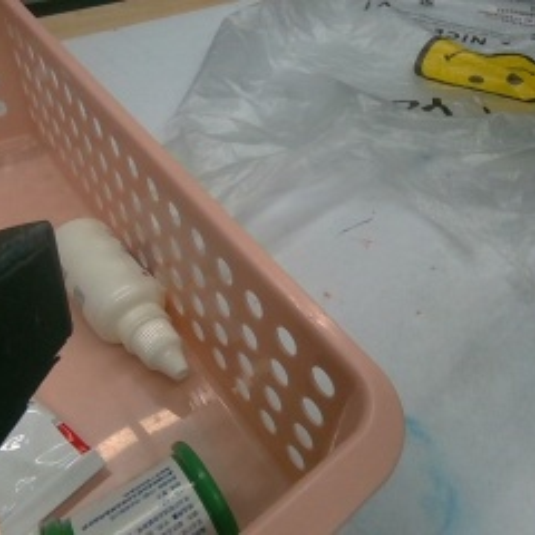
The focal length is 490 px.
Which of the tube or the small white bottle seen at (119, 295) could be slid right, as the camera sees it, without getting any closer to the other?
The small white bottle
If the tube were pushed directly toward the centre of the photo, which way would it move in the image, left or right?
Right
If the small white bottle seen at (119, 295) swapped spots with whatever lies at the centre of the frame, would the small white bottle seen at (119, 295) head left or right?
Right
